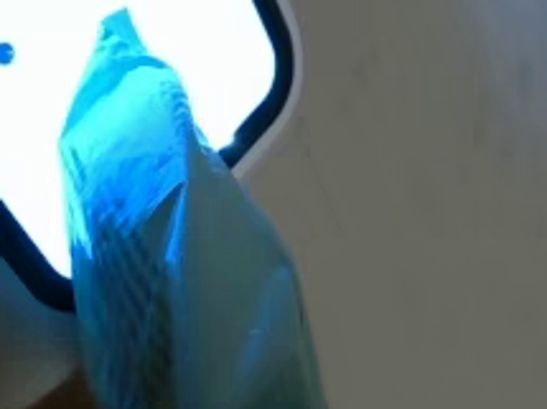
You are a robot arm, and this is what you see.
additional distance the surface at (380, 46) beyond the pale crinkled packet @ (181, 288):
14 cm
